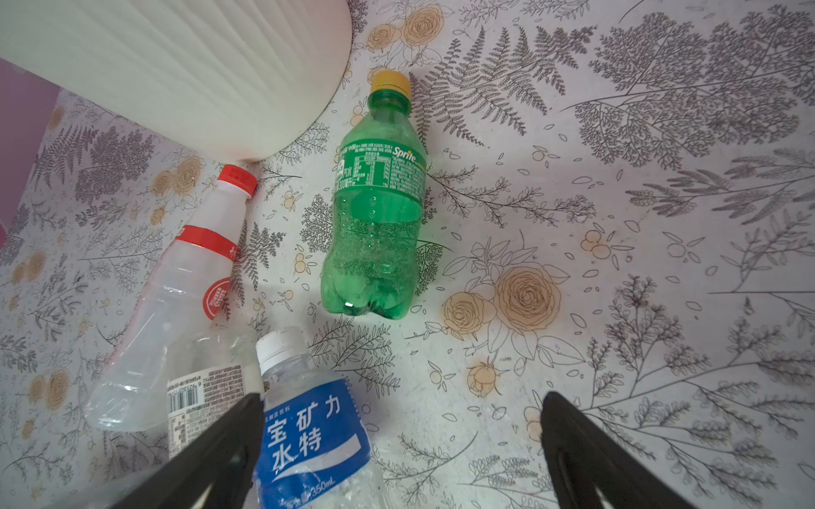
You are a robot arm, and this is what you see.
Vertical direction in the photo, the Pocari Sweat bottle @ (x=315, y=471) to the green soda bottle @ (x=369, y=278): up.
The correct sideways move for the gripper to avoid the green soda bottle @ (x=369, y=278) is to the right.
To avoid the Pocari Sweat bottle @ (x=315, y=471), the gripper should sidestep right.
